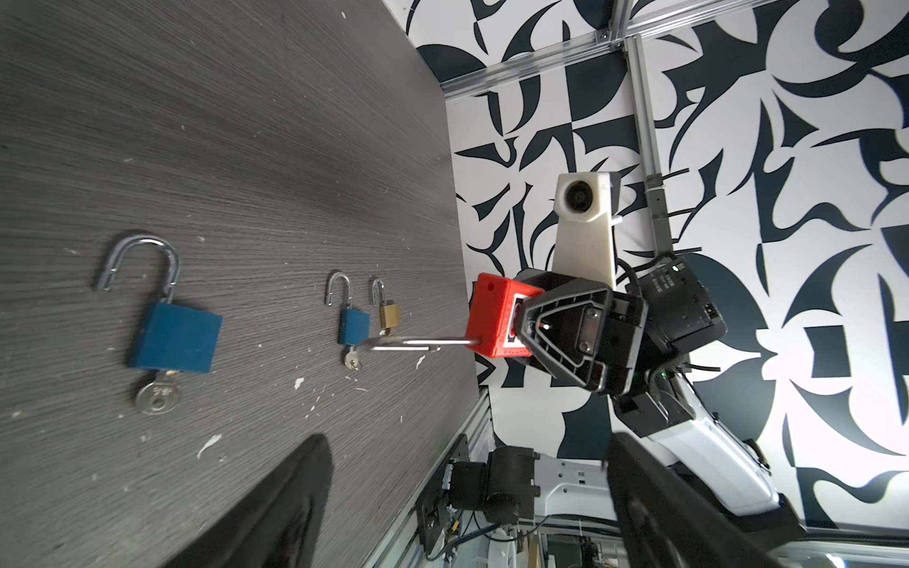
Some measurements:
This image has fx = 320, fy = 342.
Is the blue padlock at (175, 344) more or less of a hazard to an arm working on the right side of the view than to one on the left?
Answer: Less
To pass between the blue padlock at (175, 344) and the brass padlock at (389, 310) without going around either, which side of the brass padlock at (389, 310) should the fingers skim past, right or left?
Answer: Left
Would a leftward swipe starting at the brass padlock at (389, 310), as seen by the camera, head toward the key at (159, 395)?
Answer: Yes
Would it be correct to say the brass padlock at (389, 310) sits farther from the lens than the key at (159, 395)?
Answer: Yes
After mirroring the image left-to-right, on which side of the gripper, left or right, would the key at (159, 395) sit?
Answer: Right
